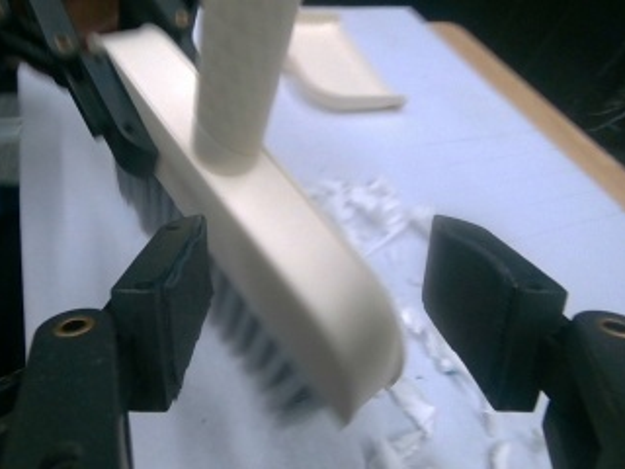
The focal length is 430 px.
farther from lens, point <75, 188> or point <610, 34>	point <610, 34>
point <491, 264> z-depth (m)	0.081
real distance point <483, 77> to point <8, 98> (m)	1.312
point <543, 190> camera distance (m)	0.403
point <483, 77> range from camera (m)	0.538
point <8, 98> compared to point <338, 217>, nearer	point <338, 217>
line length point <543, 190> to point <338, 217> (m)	0.213
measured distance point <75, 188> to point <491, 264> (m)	0.283
